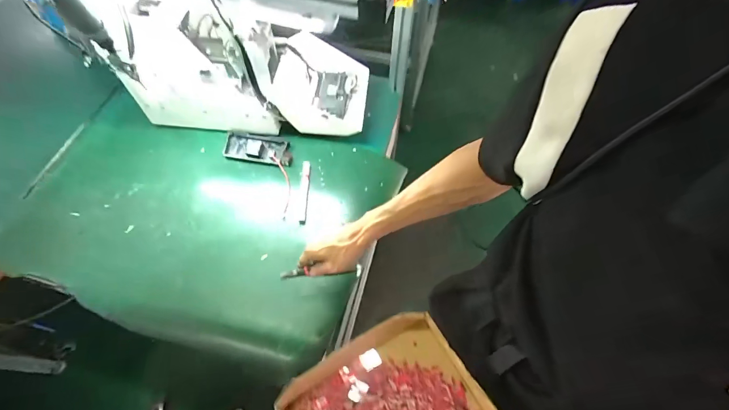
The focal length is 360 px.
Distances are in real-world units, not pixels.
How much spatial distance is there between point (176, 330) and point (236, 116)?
0.480m

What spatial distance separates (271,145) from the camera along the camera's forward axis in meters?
0.869

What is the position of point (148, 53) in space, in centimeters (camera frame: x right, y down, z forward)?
(-43.8, -30.7, 72.4)

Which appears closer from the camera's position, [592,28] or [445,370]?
[592,28]

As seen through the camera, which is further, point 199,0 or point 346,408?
point 199,0

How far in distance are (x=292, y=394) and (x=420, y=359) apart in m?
0.171

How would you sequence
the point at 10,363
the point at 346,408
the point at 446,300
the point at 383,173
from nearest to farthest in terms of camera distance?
the point at 346,408 → the point at 446,300 → the point at 383,173 → the point at 10,363

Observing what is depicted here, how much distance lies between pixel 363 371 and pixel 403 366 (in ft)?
0.174

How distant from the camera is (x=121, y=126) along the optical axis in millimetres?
881

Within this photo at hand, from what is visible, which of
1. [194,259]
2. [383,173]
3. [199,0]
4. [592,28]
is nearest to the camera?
[592,28]

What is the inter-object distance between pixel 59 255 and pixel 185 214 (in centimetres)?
24.3

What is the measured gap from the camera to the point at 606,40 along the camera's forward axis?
0.213 meters

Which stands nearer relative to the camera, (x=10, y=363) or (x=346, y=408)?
(x=346, y=408)

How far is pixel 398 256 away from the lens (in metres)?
1.058

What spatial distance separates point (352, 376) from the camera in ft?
1.542

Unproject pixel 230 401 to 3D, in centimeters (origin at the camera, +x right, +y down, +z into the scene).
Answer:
(-48.8, 71.4, 130.0)

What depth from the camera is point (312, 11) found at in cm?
51.4

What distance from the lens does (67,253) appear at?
2.400 ft

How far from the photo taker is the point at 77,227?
2.506 ft

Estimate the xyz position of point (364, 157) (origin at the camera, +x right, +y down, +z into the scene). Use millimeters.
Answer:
(1, -118, 882)

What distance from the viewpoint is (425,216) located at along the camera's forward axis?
21.08 inches

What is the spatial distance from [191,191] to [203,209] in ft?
0.196

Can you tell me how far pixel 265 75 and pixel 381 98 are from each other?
315mm
